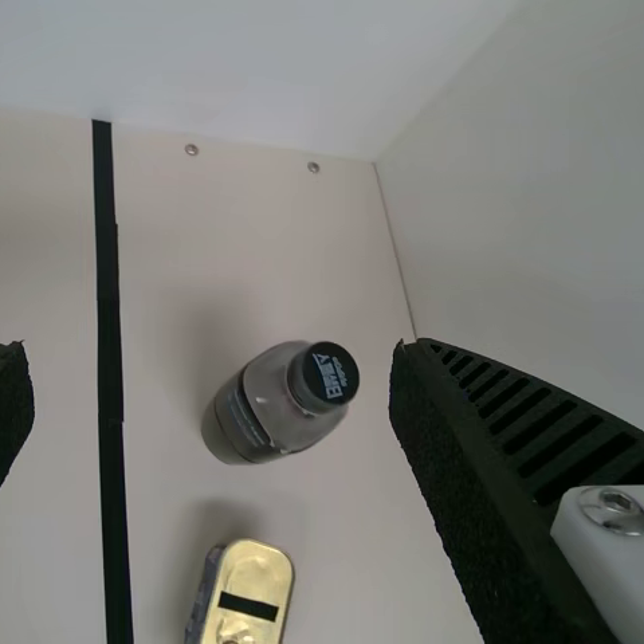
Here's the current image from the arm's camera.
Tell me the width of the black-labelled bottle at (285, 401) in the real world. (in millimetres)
64 mm.
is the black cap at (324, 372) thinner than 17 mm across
No.
